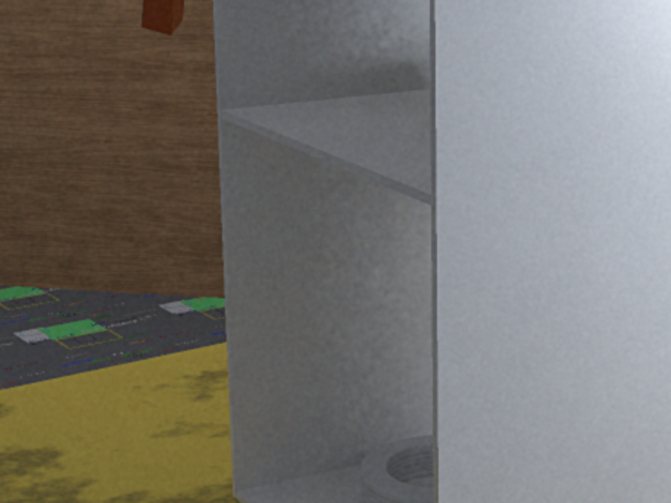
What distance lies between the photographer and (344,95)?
1.07m

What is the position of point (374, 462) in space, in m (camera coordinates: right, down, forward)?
(0.026, 0.139, 1.077)

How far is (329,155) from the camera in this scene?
0.89m

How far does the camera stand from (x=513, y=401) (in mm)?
836

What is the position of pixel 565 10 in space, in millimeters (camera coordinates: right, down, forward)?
(113, -119, 796)

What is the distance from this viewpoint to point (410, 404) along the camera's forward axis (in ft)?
3.76

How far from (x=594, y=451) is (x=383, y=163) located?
191 millimetres

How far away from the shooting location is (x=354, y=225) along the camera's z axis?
1093 millimetres

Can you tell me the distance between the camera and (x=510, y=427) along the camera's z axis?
2.754ft

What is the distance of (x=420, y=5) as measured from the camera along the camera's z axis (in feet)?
3.53

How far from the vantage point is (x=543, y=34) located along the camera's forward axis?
2.604ft

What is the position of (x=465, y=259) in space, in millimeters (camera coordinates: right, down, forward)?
(64, 4, 804)

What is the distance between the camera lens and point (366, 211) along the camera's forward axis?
109.4 centimetres
